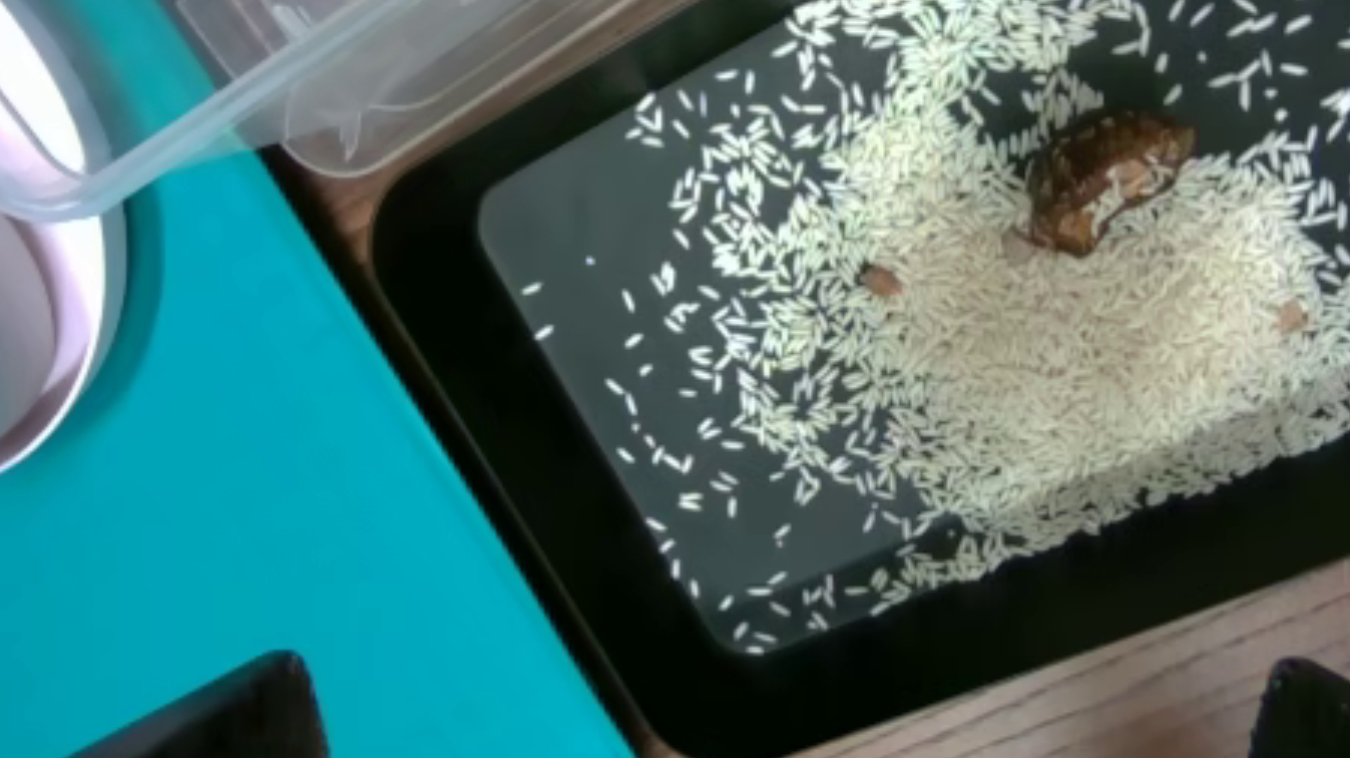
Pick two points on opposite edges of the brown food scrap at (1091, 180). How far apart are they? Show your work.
Real span ≈ 4.1 cm
Edges: (1029, 229), (1167, 122)
Span in the image = √((1167 − 1029)² + (229 − 122)²) = 175 px
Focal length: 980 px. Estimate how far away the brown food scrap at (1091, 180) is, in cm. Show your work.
Distance = focal length × real span ÷ span in the image = 980 × 4.1 ÷ 175 = 23.0 cm
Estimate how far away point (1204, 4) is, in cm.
23.9
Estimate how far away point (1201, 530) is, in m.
0.27
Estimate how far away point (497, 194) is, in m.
0.28
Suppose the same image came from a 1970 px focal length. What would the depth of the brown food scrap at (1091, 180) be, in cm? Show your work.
Distance = focal length × real span ÷ span in the image = 1970 × 4.1 ÷ 175 = 46.2 cm
